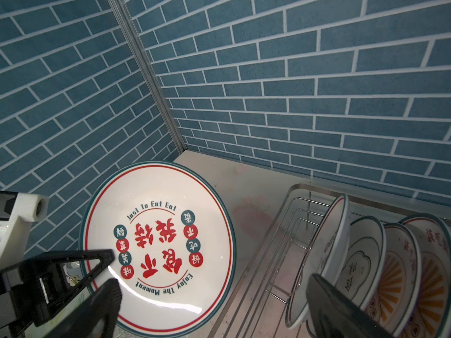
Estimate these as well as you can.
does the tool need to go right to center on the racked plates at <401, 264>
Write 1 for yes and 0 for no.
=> 1
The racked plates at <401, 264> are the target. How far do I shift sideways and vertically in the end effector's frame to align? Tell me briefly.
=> Shift 23.8 cm right and 10.8 cm down.
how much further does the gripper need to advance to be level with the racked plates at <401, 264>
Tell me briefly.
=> The racked plates at <401, 264>: 10.0 cm.
